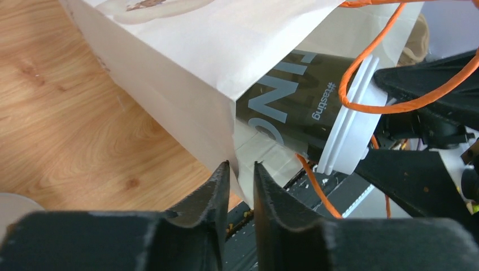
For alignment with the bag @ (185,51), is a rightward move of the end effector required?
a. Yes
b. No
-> b
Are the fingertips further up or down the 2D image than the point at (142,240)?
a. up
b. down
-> a
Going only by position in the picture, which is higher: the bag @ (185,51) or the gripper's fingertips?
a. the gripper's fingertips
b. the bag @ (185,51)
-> b
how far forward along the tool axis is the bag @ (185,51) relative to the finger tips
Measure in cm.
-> 1.9 centimeters
